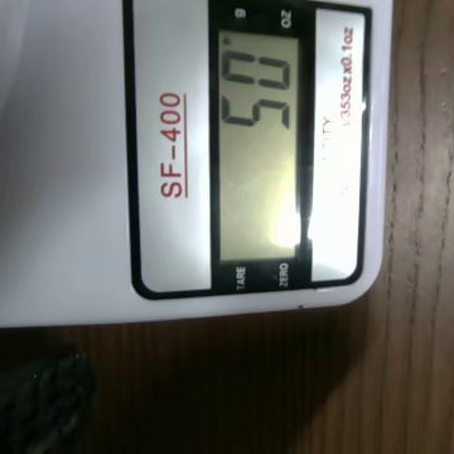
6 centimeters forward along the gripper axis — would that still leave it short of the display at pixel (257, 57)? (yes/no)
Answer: no
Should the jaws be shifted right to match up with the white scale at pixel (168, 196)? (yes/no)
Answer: no
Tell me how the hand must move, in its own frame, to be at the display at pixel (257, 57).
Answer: left by 0.6 centimeters, up by 6.6 centimeters and forward by 2.9 centimeters
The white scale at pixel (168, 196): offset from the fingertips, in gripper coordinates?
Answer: left by 2.5 centimeters, up by 3.9 centimeters and forward by 1.3 centimeters
